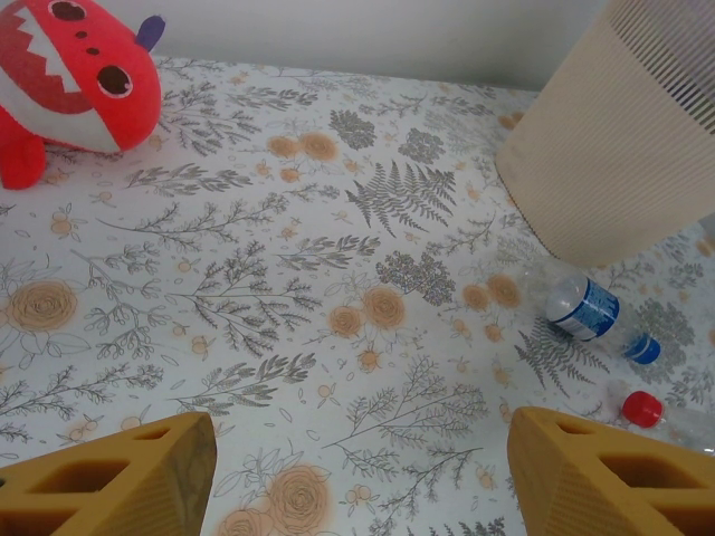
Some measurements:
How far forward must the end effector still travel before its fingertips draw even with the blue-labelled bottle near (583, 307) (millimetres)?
Looks like 299 millimetres.
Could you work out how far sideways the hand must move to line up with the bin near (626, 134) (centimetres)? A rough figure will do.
That's 25 centimetres to the right.
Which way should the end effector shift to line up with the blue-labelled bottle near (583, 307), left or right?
Hmm, right.
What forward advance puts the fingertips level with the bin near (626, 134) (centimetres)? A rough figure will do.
Approximately 36 centimetres.
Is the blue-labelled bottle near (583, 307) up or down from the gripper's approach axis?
Move the gripper down.
